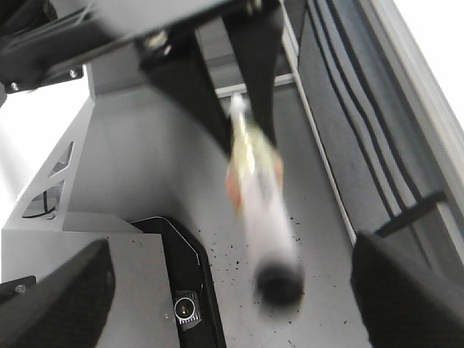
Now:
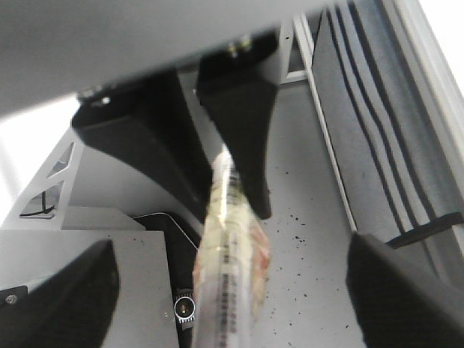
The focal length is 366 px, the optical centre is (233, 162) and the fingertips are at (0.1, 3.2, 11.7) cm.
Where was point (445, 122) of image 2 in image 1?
[422, 105]
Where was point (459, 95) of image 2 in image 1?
[432, 76]
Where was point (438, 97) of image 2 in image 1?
[414, 80]
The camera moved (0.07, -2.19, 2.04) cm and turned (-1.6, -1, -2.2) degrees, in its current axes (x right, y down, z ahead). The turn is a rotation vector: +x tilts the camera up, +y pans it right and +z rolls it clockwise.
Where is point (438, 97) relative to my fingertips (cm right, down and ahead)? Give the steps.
In image 1: (414, 80)
Lens distortion: small
Corrected for the turn = (414, 80) rotated by (1.6, 1, 2.2) degrees = (426, 76)
Parallax in y = 76 - 97 = -21 px
Pixels from centre = 76 - 162 = -86 px
Depth = (focal length · move down - pixels from centre · move ahead) / parallax = (366 · (-2.19) - (-86) · 2.04) / (-21) = (-801.54 - (-175.44)) / (-21) = -626.1 / (-21) = 29.8 cm
Right of the camera ≈ 16.4 cm
Down from the camera ≈ -5.3 cm
From the fingertips = (right, down, depth) - fingertips = (16.4, -5.3, 29.8) - (0.1, 3.2, 11.7) = (16.3, -8.5, 18.1) cm
Would closing now pinch that exact spot? no
